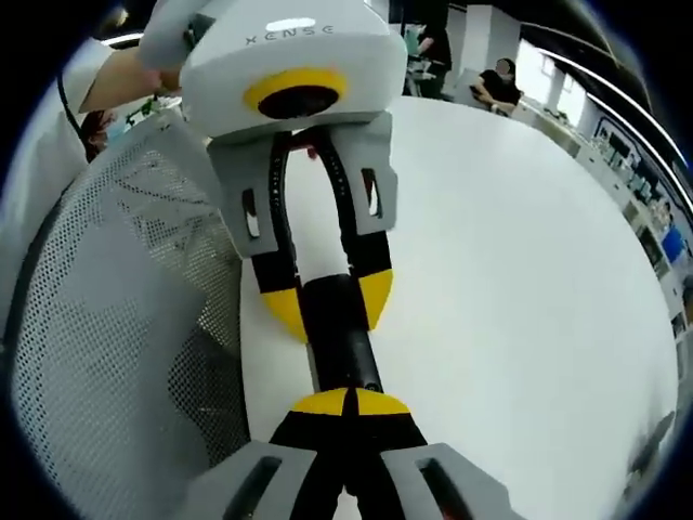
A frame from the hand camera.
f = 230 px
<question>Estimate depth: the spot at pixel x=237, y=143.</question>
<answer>8.7 cm</answer>
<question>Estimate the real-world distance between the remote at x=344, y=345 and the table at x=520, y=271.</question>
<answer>19.2 cm</answer>
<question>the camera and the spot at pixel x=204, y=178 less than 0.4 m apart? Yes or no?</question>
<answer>yes</answer>
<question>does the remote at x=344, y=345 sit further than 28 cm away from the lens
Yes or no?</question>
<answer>no</answer>
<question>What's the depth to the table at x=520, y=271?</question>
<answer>18.8 cm</answer>
